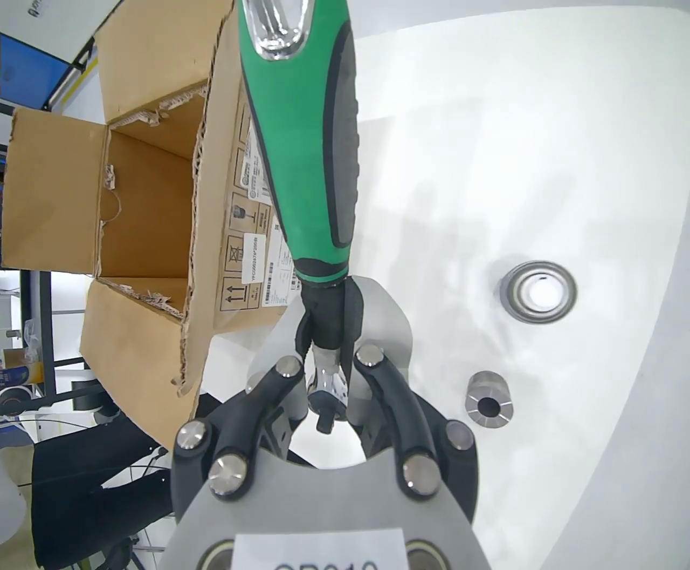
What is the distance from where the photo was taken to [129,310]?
1.014ft

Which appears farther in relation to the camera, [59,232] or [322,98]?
[59,232]

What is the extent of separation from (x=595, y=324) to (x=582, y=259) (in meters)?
0.059

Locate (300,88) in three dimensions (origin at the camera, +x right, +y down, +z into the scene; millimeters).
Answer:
(-8, -47, 60)

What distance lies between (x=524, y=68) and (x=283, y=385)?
362mm

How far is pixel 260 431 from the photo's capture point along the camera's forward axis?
67 mm

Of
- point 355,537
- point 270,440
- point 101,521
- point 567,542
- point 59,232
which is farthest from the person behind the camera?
point 101,521

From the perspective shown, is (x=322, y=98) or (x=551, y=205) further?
(x=551, y=205)

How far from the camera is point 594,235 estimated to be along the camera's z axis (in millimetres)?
218

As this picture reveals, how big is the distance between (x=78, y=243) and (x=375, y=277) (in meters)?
0.448

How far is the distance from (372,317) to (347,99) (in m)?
0.066

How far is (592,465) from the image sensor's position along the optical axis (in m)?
0.219

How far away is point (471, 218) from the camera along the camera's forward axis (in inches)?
10.57

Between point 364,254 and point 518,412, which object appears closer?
point 518,412

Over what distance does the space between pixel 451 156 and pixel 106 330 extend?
0.476 metres

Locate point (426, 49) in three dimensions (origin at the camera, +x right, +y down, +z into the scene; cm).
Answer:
(10.7, -27.6, 28.4)

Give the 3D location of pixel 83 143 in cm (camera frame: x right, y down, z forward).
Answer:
(-38.8, -22.1, 37.6)

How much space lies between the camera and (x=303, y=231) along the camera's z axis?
0.267 ft

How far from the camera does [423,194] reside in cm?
29.3

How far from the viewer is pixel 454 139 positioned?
27.4cm

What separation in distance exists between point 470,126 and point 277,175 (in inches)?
11.32

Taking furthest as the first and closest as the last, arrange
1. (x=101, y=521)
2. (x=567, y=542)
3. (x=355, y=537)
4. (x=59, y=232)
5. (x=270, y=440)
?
(x=101, y=521), (x=59, y=232), (x=567, y=542), (x=270, y=440), (x=355, y=537)

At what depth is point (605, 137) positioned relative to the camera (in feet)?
0.687
